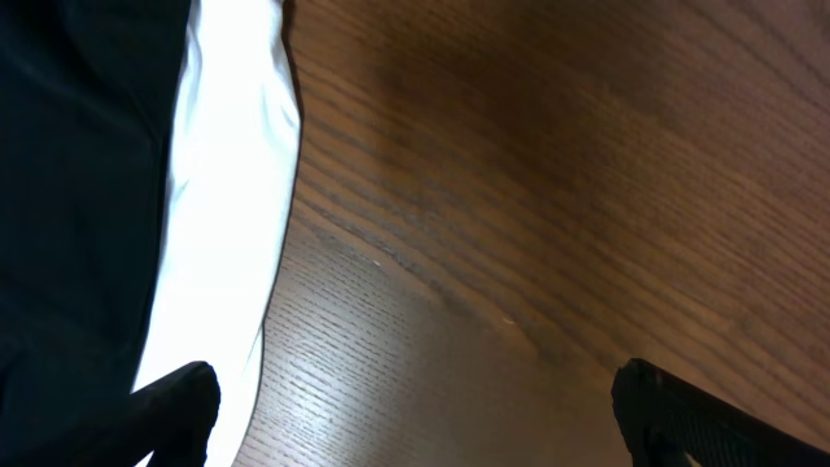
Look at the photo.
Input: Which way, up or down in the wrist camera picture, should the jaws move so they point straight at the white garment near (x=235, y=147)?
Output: up
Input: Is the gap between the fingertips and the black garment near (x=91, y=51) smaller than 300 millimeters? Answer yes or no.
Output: Yes
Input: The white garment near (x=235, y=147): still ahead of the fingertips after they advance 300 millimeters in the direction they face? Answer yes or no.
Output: No
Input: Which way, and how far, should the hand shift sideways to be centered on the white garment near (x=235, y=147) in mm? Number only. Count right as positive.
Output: -91
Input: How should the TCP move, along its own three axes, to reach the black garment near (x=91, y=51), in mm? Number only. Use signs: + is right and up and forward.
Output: (-151, 63, 139)
